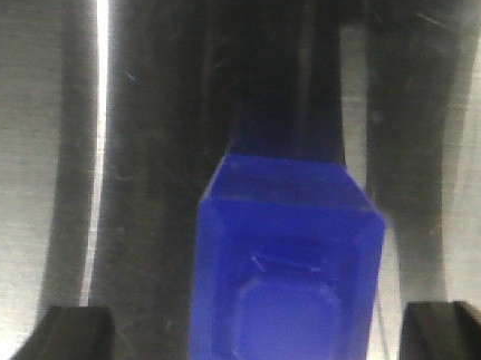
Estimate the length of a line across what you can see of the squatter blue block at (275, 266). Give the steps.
True size ~ 4.4 cm
Edges: (196, 259), (376, 275)
Size in the image = sqrt((376 - 196)**2 + (275 - 259)**2) = 181 px
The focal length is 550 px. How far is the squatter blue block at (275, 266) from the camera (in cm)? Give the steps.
Depth = focal length * true size / size in the image = 550 * 4.4 / 181 = 13.4 cm
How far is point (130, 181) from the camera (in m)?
0.20
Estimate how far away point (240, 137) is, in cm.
20.1
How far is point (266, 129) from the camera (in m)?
0.20
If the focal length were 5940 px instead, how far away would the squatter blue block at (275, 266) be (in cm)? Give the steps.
Depth = focal length * true size / size in the image = 5940 * 4.4 / 181 = 144.4 cm
